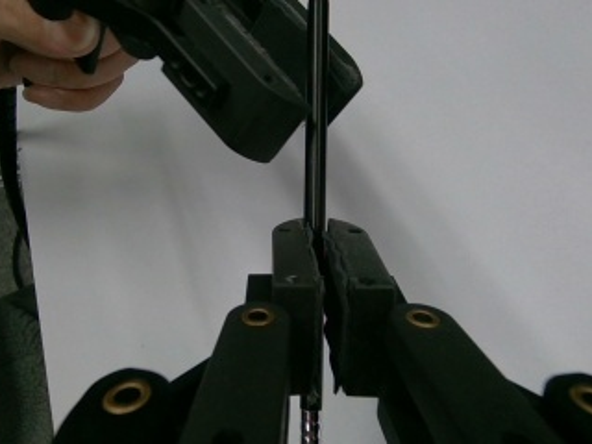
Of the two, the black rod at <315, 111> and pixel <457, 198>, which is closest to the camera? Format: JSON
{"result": "black rod at <315, 111>"}

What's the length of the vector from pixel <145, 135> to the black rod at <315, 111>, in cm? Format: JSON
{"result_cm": 20.6}

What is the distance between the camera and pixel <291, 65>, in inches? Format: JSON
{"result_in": 5.3}

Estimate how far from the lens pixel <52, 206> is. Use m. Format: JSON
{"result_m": 0.240}

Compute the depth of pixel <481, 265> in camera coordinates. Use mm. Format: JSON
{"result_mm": 216}

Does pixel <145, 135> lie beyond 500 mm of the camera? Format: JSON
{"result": false}

